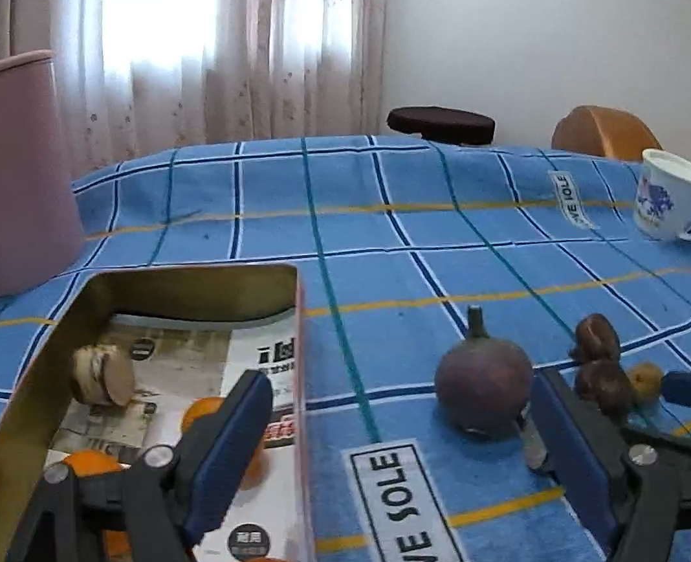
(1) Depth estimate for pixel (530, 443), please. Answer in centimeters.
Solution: Approx. 16.8 cm
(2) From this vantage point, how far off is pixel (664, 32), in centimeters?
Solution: Approx. 147.4 cm
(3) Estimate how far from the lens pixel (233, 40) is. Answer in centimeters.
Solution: Approx. 117.3 cm
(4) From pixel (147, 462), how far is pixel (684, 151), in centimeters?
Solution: Approx. 294.0 cm
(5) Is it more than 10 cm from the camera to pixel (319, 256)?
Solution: Yes
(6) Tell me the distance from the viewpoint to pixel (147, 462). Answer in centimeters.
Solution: Approx. 7.4 cm
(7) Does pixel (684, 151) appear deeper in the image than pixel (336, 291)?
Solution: Yes
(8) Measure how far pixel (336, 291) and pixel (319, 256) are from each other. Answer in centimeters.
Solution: Approx. 5.5 cm
